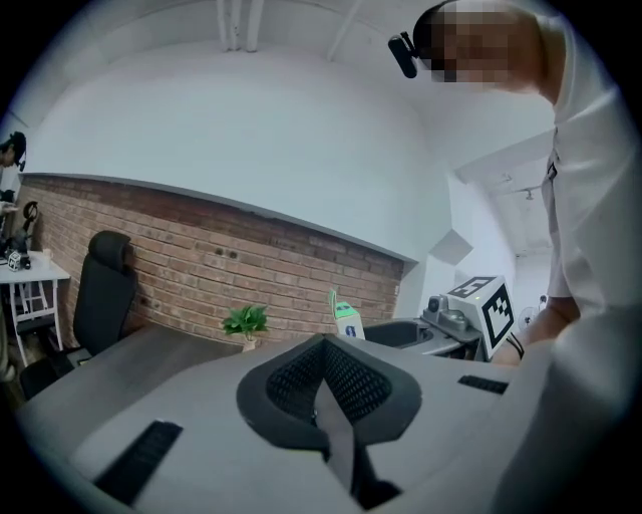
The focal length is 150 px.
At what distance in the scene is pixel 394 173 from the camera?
87.8 centimetres

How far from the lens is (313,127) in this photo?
70.8 centimetres

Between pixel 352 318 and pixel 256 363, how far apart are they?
3.61 inches

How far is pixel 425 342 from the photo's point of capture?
12.7cm

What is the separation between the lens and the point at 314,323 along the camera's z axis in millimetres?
814

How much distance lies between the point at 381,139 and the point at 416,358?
1.252 m

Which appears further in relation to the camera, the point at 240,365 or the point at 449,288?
the point at 449,288

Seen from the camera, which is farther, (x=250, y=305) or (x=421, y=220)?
(x=421, y=220)

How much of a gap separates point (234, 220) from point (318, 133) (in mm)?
667

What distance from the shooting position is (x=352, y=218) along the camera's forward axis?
0.753m

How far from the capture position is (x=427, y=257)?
2.828 feet

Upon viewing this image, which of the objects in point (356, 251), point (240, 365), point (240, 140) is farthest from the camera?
point (356, 251)

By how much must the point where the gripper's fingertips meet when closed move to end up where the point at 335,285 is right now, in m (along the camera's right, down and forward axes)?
(0.085, 0.118, 0.754)

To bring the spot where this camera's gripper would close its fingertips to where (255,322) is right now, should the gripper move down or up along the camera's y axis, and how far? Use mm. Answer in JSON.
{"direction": "down", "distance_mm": 195}

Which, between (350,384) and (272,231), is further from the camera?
(272,231)

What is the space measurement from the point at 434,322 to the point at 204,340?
91.6cm

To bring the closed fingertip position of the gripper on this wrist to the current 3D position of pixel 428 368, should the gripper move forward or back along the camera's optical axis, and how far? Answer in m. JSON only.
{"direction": "back", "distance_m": 0.058}

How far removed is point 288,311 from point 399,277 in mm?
805

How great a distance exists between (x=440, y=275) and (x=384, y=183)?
74.8 cm

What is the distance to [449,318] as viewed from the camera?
13.9 centimetres

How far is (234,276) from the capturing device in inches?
27.39

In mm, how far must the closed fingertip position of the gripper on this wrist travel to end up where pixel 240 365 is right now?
68

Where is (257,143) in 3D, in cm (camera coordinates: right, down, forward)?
(-30.5, -55.6, 61.3)

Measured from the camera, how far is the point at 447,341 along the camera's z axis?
0.388ft

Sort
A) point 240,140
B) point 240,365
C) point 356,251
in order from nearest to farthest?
point 240,365, point 240,140, point 356,251

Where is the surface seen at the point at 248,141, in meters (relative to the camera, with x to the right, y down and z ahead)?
(-0.349, -0.565, 0.599)

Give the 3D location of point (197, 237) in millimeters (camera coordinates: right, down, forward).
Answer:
(-618, -94, 642)
